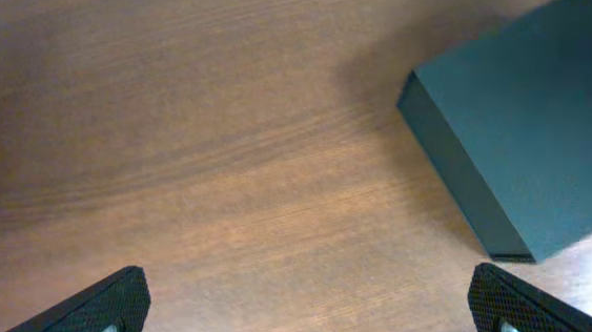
Prompt: From the camera, how far is the spot at (2, 227)? (Unit: cm) A rough figure will do. Say it as you would aloud.
Response: thirty-nine centimetres

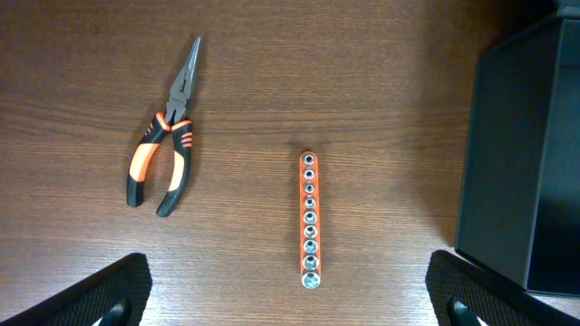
Prompt: From the camera, how far is the spot at (465, 223)? (Unit: cm) A rough figure will do. Say it as you would aloud.
Response: twenty-six centimetres

